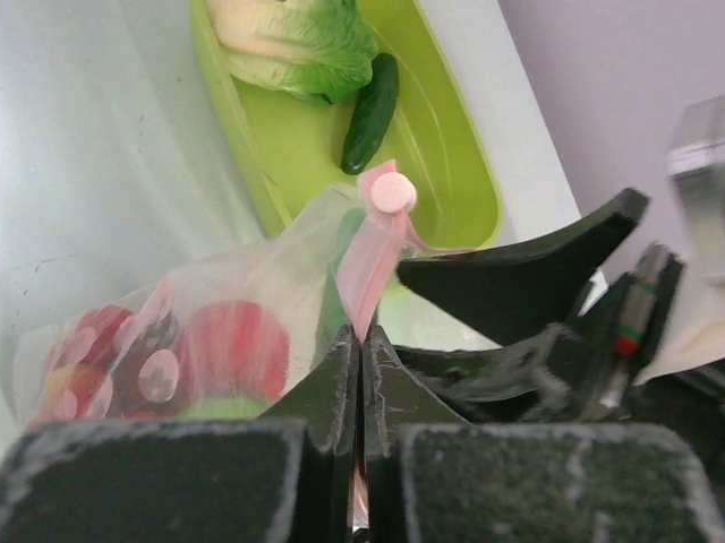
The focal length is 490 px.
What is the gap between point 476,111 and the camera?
70.1 cm

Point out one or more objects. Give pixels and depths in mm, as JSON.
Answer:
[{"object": "zipper", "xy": [374, 266], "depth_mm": 151}]

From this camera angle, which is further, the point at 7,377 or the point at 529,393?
the point at 7,377

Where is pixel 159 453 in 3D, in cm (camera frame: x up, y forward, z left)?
(-1.2, 3.3, 1.4)

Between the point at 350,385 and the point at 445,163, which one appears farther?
the point at 445,163

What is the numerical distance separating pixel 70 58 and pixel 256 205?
0.195 m

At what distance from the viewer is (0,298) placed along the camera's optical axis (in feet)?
1.130

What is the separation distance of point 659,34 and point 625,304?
0.750m

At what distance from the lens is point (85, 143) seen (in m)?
0.400

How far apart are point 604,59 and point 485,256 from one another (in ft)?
2.344

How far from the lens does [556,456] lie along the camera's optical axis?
0.033m

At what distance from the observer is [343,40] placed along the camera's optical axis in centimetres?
48.4

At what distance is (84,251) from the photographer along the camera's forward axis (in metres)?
0.380

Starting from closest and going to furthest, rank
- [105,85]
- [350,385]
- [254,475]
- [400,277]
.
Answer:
[254,475] → [350,385] → [400,277] → [105,85]

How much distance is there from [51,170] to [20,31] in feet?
0.396

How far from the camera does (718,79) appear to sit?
0.664 m

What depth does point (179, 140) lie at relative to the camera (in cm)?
44.5

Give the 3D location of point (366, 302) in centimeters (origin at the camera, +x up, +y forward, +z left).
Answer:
(-0.9, 14.3, -0.1)
